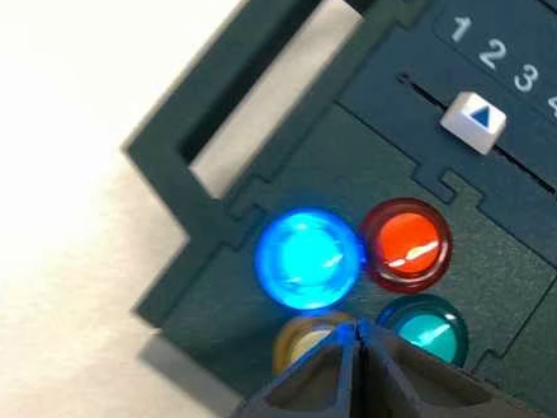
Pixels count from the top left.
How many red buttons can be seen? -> There is one red button.
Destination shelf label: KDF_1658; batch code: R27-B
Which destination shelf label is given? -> The destination shelf label is KDF_1658.
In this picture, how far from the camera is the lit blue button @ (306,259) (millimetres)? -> 182
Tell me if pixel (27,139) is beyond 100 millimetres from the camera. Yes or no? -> Yes.
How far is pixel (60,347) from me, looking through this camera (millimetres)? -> 275
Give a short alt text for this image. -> A robot gripper over a dark panel with colourful round buttons and a numbered slider.
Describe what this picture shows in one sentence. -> A dark panel with a handle-like opening lies on a pale surface, with a glowing blue button, red, green and yellowish buttons, and a white slider next to printed numbers, while a dark gripper reaches in from the bottom.
